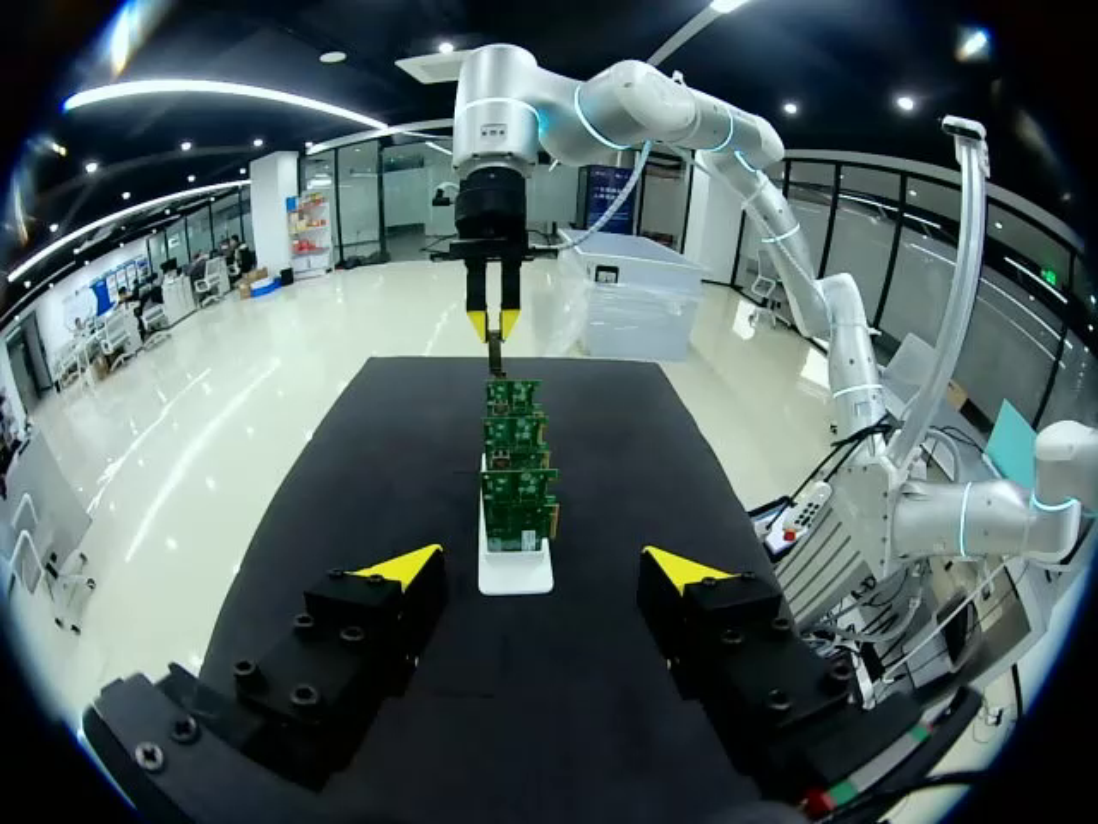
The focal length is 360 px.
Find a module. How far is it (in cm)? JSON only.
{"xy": [520, 507], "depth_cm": 31.9}
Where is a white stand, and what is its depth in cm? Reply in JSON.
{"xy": [505, 574], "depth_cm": 36.6}
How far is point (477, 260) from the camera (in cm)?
35.4
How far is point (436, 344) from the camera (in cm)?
262.5
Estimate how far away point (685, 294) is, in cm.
238.2
